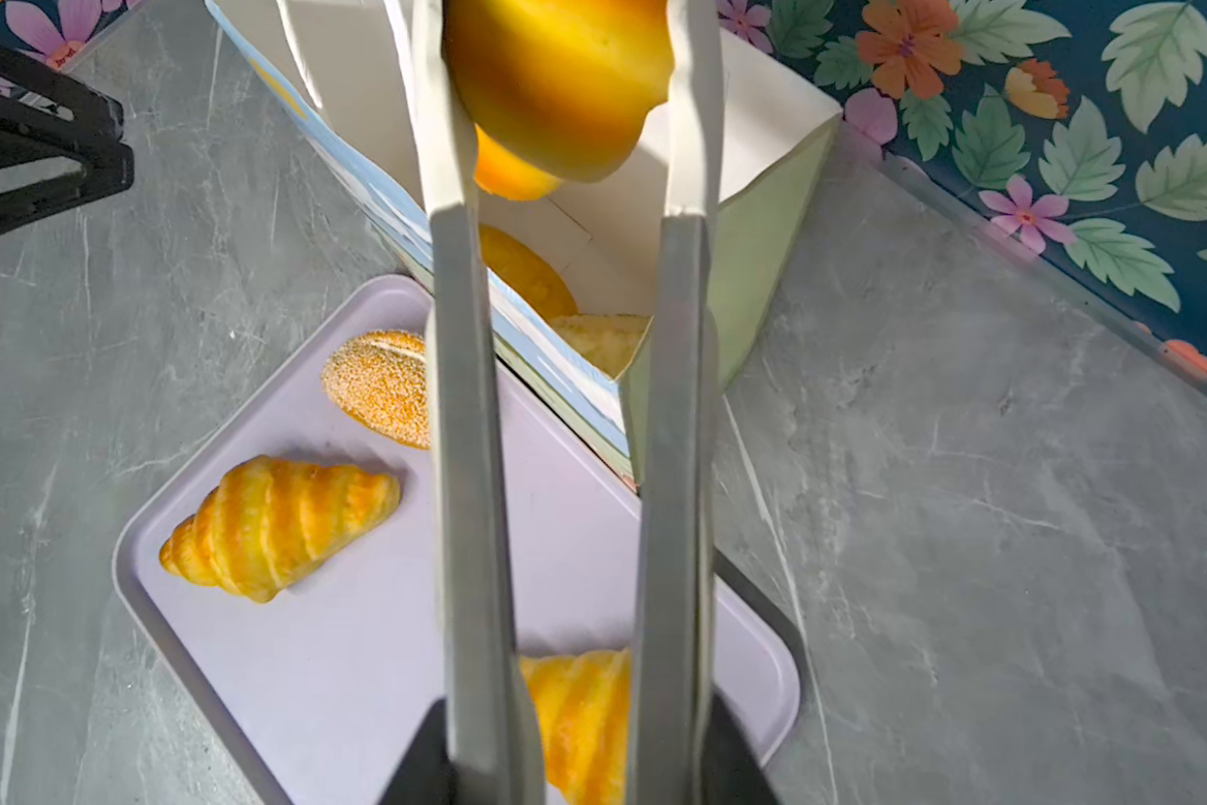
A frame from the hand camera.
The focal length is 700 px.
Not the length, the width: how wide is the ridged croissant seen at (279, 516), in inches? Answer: 3 inches wide.
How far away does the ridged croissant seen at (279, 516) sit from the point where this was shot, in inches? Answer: Roughly 17 inches from the viewpoint.
